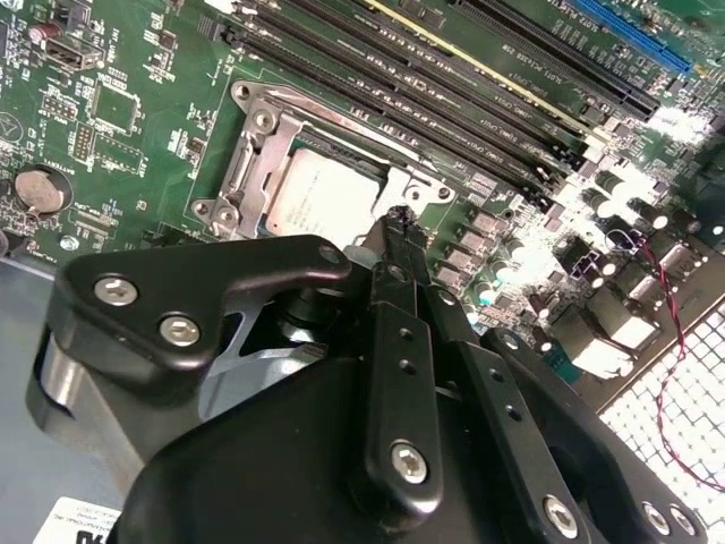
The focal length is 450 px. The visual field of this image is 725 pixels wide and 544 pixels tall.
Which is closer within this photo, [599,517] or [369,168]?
[599,517]

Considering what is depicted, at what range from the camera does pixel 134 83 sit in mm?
178

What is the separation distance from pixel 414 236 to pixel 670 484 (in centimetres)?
14.3

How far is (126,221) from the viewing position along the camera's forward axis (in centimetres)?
20.8

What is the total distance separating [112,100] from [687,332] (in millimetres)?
262

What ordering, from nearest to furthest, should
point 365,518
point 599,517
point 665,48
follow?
point 365,518
point 599,517
point 665,48

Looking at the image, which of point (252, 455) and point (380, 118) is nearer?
point (252, 455)

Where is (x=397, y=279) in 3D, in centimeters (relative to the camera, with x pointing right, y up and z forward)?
(1.0, -0.3, 12.0)

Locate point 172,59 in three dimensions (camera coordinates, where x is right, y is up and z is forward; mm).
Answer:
(-74, 82, 173)

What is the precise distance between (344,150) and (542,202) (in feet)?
0.278

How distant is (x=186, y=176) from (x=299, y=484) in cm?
16.8

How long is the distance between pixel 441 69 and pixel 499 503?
0.154 meters

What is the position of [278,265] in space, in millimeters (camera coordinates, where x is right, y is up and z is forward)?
(-18, 1, 100)

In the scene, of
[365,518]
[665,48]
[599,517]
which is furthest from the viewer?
[665,48]

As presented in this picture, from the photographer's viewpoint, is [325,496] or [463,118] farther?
[463,118]

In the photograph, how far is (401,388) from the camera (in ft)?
0.252

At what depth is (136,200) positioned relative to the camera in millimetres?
203

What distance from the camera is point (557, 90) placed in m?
0.177

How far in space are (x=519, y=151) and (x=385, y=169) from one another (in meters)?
0.057

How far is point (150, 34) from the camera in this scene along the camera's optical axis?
169mm

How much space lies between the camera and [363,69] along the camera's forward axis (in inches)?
6.79

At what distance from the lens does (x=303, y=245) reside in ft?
0.367

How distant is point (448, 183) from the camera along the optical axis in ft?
0.645
